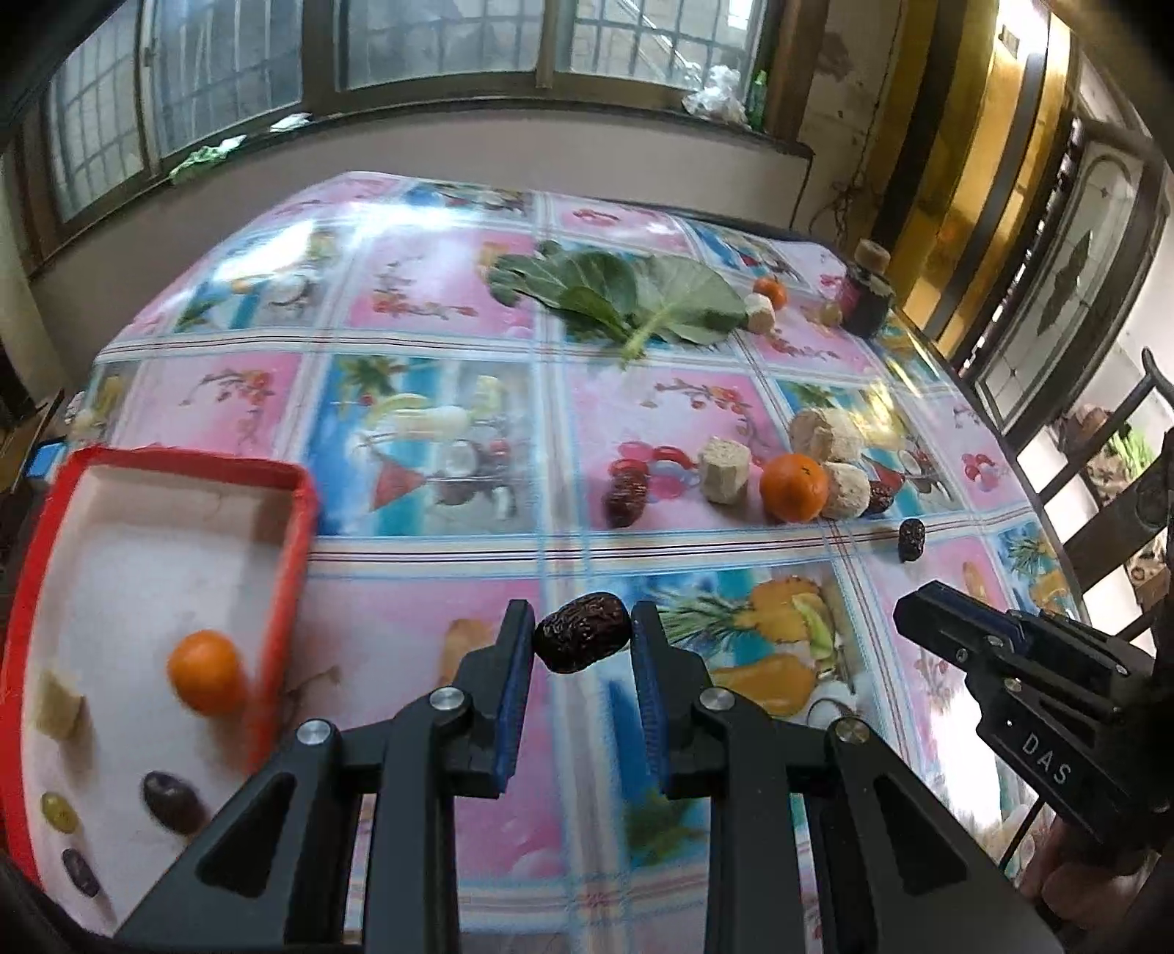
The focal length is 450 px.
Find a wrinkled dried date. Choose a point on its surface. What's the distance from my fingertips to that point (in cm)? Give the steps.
Where the fingertips would meet: at (581, 614), depth ≈ 13.1 cm
Wrinkled dried date: at (580, 634), depth ≈ 11.1 cm
Forward = object depth − fingertip depth = 11.1 − 13.1 = -2.0 cm
Right of the fingertips ≈ 0.0 cm
Down from the fingertips ≈ 0.0 cm
Distance = √(forward² + right² + down²) = √((-2.0)² + 0.0² + 0.0²) = 2.0 cm
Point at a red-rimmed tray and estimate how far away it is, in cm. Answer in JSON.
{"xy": [197, 541], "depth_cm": 16.0}
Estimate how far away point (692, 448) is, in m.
0.237
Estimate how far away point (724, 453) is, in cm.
20.7
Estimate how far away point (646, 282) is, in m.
0.326
